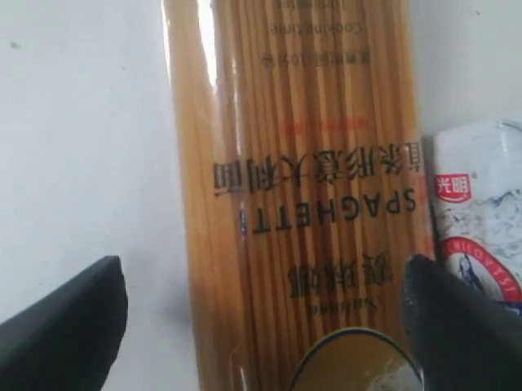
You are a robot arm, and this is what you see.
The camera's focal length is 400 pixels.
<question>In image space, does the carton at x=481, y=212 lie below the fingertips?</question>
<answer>No.</answer>
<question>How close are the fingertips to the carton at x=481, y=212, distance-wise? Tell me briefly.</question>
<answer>The carton at x=481, y=212 lies roughly 8cm from the fingertips.</answer>
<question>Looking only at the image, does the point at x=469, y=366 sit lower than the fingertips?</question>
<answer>Yes.</answer>
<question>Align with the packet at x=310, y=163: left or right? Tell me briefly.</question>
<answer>The packet at x=310, y=163 is positioned to the gripper's right.</answer>
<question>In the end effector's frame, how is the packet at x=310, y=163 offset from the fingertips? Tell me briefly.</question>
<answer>You'd move 1cm right, 3cm up and 2cm forward.</answer>
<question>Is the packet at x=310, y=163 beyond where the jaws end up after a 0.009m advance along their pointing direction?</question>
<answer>Yes.</answer>
